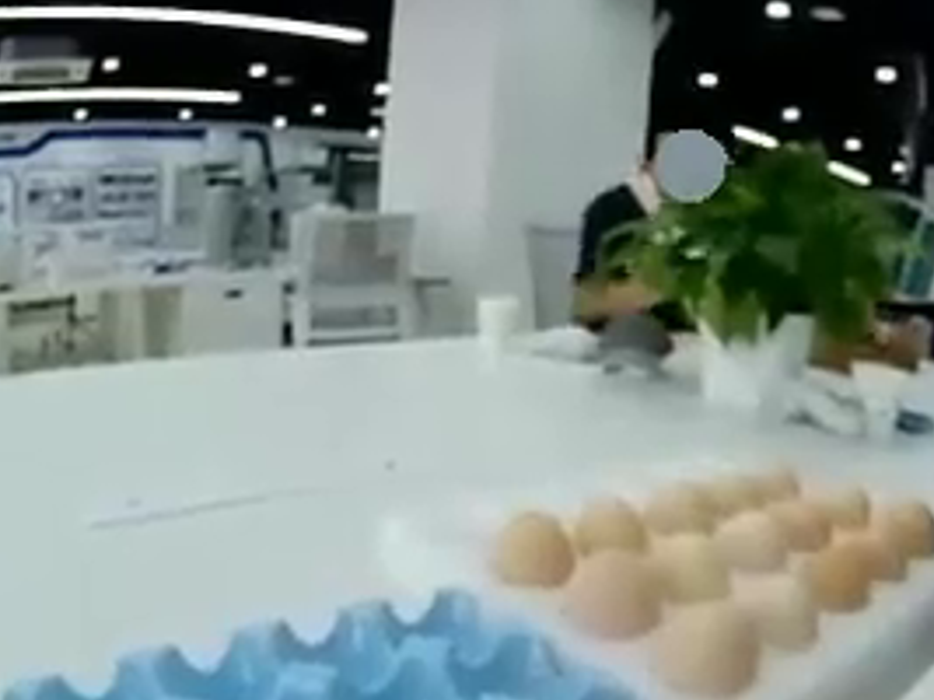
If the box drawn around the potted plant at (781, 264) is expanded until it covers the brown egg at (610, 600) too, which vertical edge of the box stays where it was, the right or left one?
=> right
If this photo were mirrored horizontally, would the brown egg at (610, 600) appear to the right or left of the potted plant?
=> right
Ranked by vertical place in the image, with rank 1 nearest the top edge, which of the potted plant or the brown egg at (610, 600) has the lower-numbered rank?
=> the potted plant
